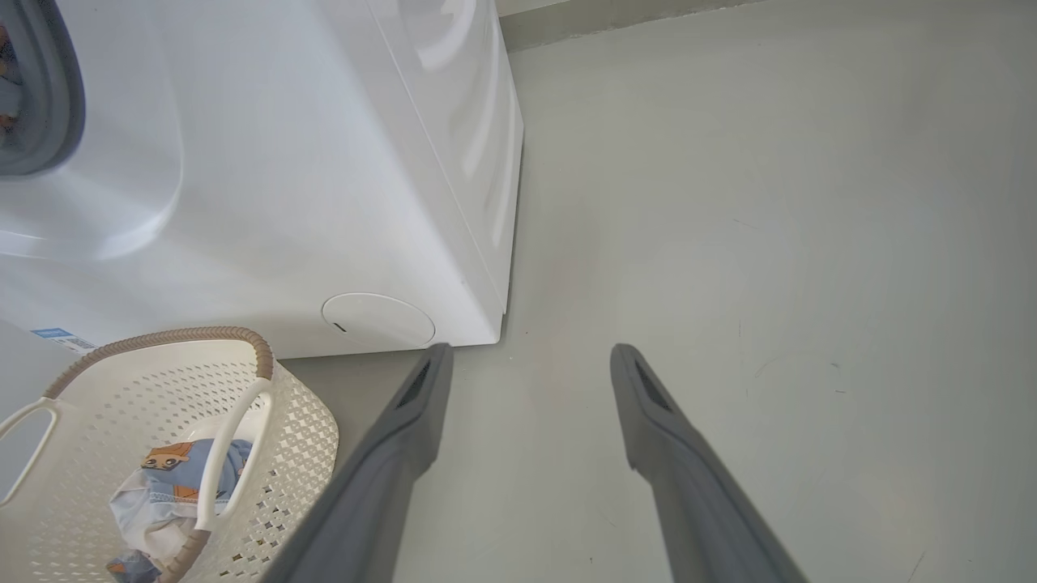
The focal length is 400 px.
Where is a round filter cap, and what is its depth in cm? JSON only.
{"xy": [377, 318], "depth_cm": 37.5}
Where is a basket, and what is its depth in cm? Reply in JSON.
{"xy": [309, 421], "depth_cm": 35.0}
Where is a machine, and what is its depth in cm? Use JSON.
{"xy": [283, 161], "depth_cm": 23.0}
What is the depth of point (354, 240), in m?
0.284
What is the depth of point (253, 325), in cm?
39.9
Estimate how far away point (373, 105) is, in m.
0.207
